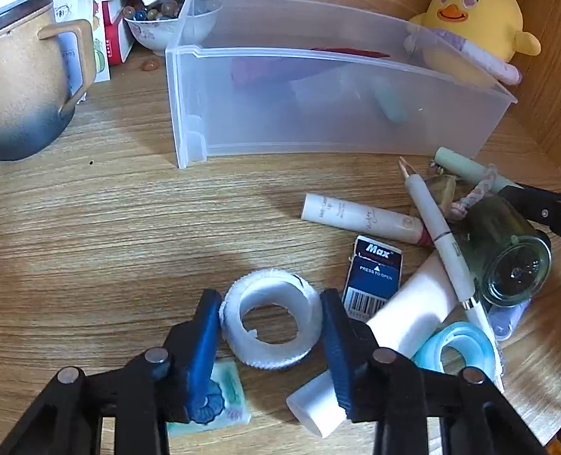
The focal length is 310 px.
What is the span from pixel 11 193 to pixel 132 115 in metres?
0.11

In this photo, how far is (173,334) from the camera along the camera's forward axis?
89mm

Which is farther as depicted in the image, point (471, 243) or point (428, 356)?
point (471, 243)

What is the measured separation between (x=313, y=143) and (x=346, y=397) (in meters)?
0.16

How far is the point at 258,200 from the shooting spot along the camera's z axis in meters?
0.17

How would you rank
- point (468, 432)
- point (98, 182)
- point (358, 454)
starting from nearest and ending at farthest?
point (468, 432) → point (358, 454) → point (98, 182)

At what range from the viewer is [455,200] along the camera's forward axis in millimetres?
194

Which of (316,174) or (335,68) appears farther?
(316,174)

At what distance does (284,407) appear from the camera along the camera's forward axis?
0.355 ft

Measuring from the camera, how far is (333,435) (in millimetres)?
102

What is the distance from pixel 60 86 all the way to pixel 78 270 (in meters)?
0.14

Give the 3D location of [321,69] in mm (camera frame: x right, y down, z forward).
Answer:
(22, -83, 144)

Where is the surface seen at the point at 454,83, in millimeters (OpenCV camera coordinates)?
(115, -93, 160)

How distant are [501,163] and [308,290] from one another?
0.27m

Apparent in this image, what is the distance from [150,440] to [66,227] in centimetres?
14.2

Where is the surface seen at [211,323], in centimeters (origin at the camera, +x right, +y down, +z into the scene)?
(-2.3, 3.3, 9.8)

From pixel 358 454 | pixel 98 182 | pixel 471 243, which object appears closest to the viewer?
pixel 358 454

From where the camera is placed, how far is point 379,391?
0.07 metres

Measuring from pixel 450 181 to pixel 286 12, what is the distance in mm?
213

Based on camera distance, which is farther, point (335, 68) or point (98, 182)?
point (98, 182)

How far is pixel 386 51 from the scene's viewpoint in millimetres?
288

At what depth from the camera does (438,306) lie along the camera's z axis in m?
0.13

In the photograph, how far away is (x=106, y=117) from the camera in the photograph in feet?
0.68
